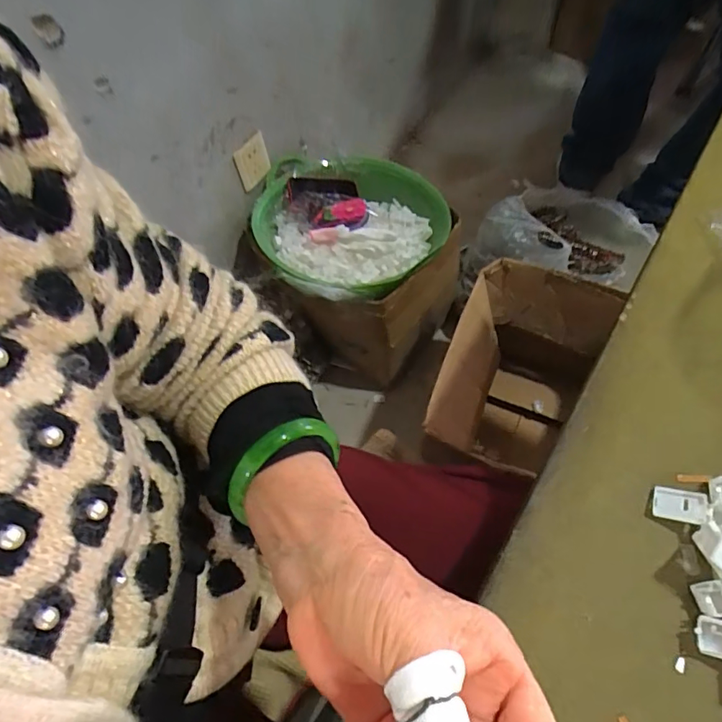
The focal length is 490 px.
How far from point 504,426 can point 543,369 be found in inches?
5.95

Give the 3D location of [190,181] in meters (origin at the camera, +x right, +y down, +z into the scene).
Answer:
(-0.306, -0.321, 0.883)

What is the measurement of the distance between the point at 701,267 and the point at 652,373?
0.12m

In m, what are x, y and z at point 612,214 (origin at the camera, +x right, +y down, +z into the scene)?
(0.553, -0.321, 1.080)

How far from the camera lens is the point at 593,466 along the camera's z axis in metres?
0.32

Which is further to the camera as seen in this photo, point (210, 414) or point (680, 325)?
point (680, 325)

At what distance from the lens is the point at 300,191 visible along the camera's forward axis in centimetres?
103.7

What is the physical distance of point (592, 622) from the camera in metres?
0.28

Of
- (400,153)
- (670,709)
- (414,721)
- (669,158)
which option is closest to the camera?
(414,721)

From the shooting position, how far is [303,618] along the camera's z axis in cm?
21.4

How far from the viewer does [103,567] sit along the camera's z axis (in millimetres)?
207

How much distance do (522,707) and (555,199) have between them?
1.19 metres

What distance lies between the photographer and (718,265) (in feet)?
1.33

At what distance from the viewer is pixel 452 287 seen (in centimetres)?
118.6

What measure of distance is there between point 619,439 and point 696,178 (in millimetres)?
282

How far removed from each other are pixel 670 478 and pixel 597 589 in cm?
9.0

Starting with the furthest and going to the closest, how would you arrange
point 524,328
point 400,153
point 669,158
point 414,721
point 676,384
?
point 400,153 → point 669,158 → point 524,328 → point 676,384 → point 414,721

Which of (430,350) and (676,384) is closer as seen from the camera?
(676,384)

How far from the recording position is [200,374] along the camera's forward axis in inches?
12.48

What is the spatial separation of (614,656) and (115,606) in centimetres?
26.3

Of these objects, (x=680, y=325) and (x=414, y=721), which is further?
(x=680, y=325)

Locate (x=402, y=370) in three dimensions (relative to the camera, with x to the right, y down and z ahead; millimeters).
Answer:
(104, 24, 1236)

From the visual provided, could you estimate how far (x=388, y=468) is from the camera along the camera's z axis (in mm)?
402
